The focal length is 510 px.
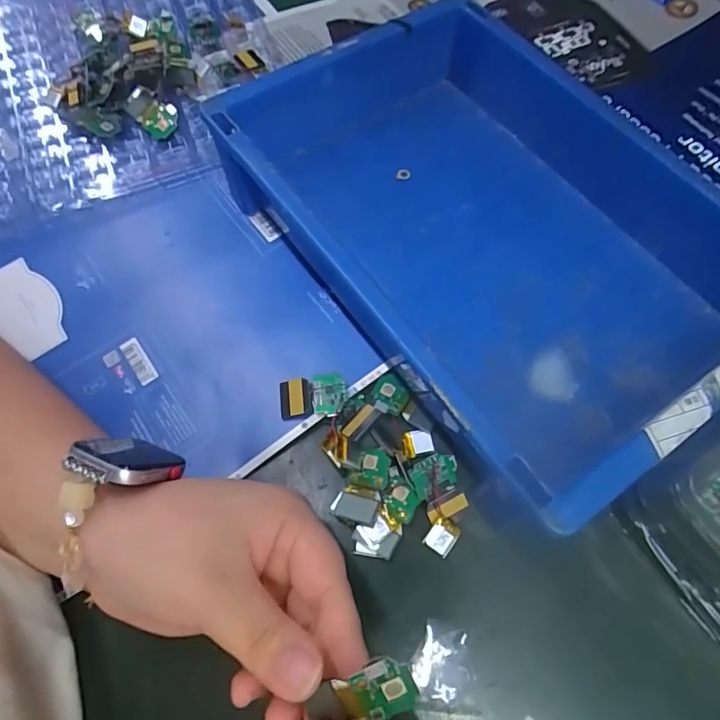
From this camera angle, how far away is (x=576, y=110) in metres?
0.322

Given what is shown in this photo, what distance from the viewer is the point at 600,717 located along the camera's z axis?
0.760ft

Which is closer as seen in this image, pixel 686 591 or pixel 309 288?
pixel 686 591

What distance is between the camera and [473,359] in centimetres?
28.6

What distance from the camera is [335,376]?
292 mm

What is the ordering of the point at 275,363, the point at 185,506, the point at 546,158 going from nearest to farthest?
1. the point at 185,506
2. the point at 275,363
3. the point at 546,158

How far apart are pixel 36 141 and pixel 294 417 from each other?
0.981ft

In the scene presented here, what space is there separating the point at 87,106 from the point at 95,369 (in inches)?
8.31

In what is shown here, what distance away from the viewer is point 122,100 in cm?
37.7

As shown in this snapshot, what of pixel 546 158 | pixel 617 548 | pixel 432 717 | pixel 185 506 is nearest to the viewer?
pixel 185 506

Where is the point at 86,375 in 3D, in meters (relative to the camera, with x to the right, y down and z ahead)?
(-0.163, 0.009, 0.309)

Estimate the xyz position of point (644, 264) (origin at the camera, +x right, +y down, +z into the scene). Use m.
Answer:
(0.183, -0.061, 0.328)

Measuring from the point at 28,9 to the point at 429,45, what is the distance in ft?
1.123

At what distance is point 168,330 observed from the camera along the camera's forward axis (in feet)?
1.057

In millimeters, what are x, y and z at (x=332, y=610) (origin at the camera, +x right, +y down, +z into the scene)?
(-11, 94, 194)

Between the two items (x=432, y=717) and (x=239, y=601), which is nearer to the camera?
(x=239, y=601)

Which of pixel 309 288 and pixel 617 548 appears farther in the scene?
pixel 309 288

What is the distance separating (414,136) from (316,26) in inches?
6.72

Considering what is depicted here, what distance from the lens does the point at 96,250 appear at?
0.349m

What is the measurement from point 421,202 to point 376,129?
7.4cm

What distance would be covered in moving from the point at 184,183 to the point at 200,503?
24.2 cm

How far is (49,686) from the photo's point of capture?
8.62 inches

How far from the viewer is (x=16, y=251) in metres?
0.347
